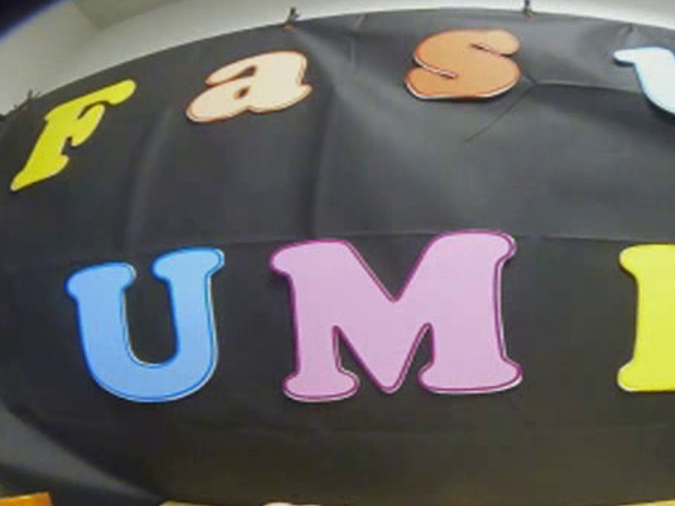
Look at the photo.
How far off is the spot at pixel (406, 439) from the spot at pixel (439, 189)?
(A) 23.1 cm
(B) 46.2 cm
(B)
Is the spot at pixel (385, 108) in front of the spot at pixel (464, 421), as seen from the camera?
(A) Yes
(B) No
(B)
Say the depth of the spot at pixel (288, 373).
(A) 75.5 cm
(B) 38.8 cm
(A)
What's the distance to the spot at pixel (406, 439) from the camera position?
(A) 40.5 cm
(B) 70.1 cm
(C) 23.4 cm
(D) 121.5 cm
(B)
